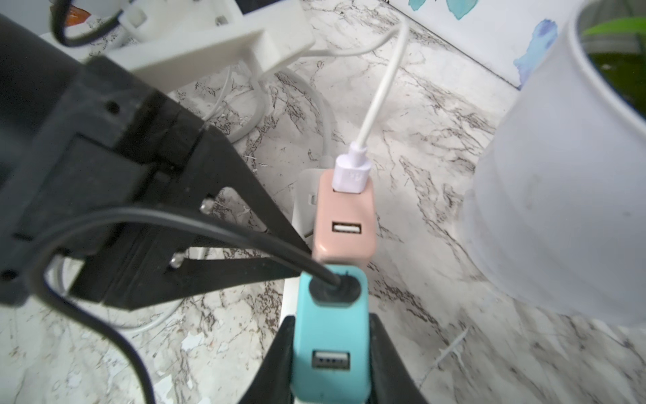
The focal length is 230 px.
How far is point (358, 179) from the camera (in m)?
0.093
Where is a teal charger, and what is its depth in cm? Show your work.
Location: (330, 359)
Opposite edges: (294, 334), (369, 334)
Size in pixels = 369 - 294 = 75 px
Physical size ≈ 2.4 cm
Depth = focal length · physical size / size in pixels = 230 · 2.4 / 75 = 7.4 cm
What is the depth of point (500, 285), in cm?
14.2
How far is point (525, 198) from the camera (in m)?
0.096
